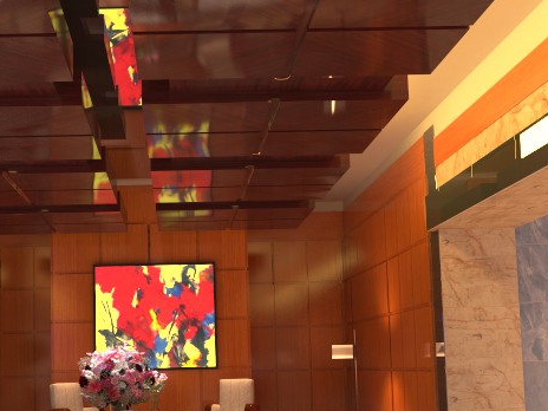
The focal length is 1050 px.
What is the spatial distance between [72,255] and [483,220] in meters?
7.47

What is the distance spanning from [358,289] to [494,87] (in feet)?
26.0

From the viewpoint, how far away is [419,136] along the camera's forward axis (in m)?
13.6

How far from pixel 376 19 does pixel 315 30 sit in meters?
0.41

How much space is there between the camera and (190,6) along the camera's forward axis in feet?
20.4

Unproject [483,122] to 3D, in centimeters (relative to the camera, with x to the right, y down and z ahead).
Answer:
(210, -83, 1079)

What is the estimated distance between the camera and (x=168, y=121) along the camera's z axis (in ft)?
29.6

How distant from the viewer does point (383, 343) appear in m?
15.9

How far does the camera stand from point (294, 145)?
1025cm

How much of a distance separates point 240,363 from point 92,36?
8.56m

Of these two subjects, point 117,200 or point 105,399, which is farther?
point 117,200

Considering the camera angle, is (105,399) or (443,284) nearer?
(105,399)

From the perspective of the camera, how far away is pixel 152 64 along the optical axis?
289 inches

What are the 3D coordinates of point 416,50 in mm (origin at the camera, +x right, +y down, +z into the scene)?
(965, -1057, 7299)

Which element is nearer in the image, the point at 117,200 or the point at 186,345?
the point at 117,200

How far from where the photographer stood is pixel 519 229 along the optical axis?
1291 cm

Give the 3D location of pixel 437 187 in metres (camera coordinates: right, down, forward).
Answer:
(1.94, -0.21, 12.72)

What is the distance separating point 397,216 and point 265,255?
5.06m

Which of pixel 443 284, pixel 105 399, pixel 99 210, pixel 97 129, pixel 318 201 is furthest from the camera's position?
pixel 318 201

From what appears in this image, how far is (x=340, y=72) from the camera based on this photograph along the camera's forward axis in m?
7.76

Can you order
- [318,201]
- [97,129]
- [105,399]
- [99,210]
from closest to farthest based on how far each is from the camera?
1. [105,399]
2. [97,129]
3. [99,210]
4. [318,201]

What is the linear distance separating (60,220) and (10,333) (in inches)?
195

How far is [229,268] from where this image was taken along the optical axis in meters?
17.1
